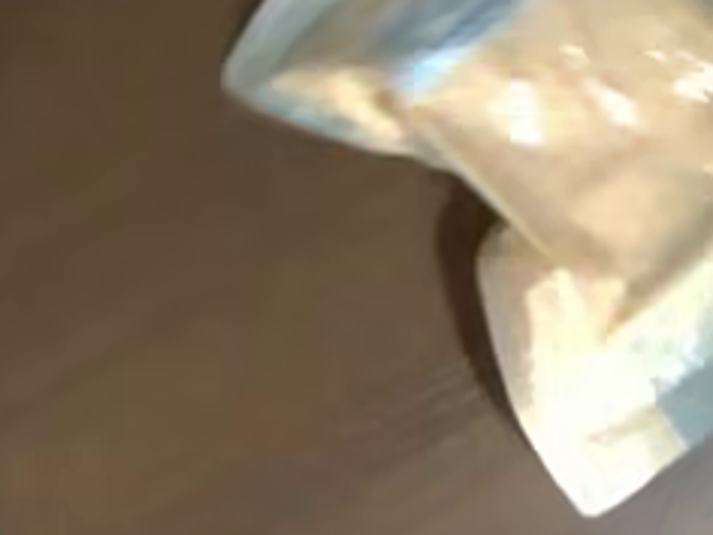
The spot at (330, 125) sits 13 inches from the camera.
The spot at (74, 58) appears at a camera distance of 14 inches.
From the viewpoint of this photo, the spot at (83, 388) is 14 inches away.
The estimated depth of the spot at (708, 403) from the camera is 13 inches.
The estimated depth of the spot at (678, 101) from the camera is 12 inches.
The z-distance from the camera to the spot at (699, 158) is 13 inches.
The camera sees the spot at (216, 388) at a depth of 14 inches.
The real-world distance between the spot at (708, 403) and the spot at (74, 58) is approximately 10 inches.
